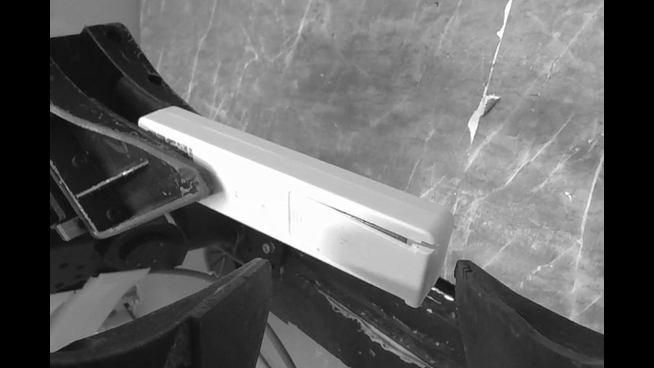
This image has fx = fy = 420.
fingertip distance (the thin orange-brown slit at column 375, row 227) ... 15 mm.
